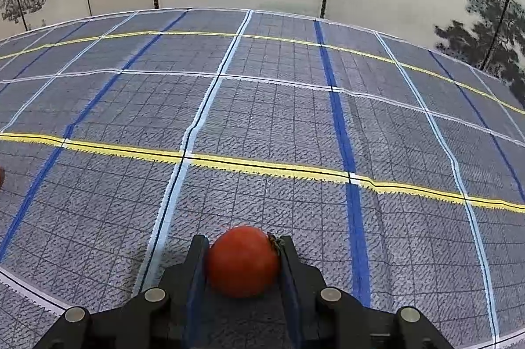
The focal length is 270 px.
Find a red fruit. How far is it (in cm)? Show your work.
Pixel: (241, 261)
Opposite edges: (218, 238), (265, 288)
Apparent size = √((265 − 218)² + (288 − 238)²) = 69 px
Real size ≈ 2.7 cm
Distance = focal length × real size ÷ apparent size = 270 × 2.7 ÷ 69 = 10.6 cm
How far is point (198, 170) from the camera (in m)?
0.16
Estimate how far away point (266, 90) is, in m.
0.22
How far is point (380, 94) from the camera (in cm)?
22.7
